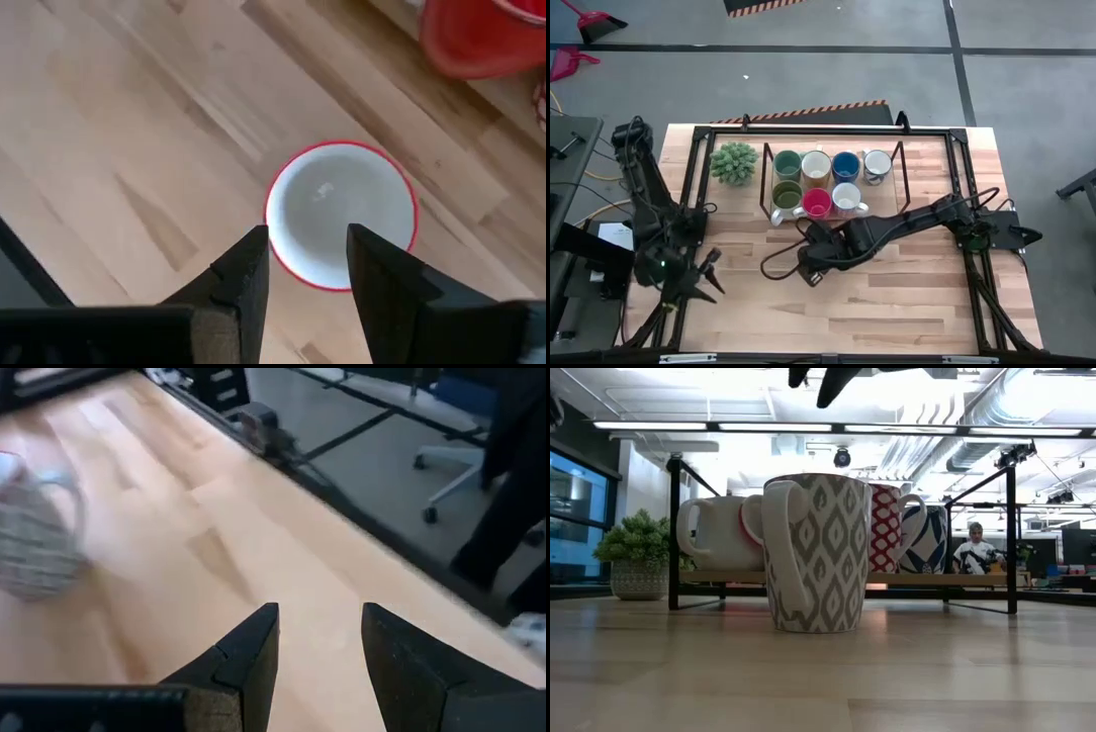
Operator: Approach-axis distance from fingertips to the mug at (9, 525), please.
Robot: 138 mm
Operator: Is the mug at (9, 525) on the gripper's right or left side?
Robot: Left
